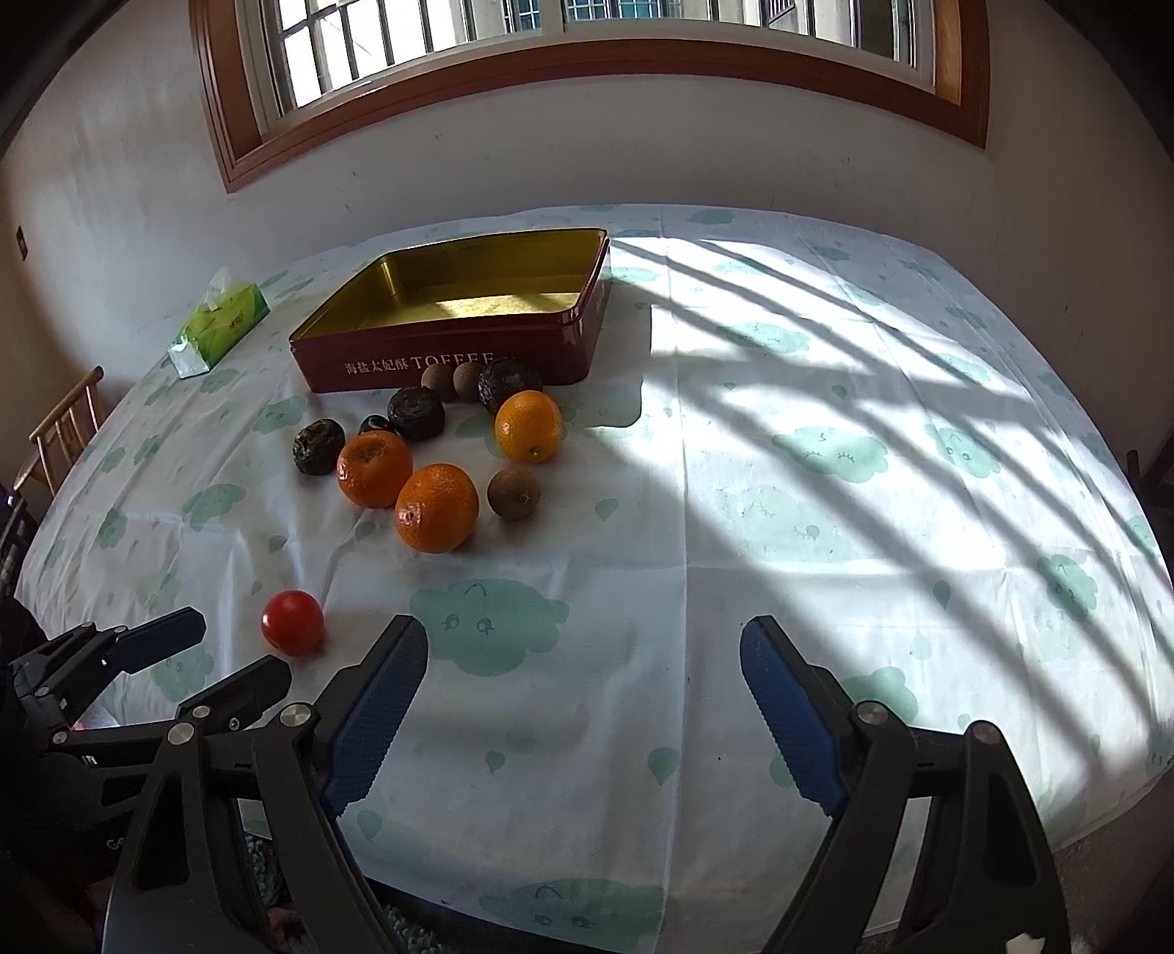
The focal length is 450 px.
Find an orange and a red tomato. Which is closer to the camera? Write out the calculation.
Orange: at (438, 505), depth ≈ 18.4 cm
Red tomato: at (291, 621), depth ≈ 16.2 cm
Comparison: 16.2 < 18.4
Answer: red tomato
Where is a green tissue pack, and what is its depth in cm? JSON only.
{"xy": [234, 306], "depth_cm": 41.4}
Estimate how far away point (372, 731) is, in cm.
7.5
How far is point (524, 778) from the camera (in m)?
0.139
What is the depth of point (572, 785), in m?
0.136
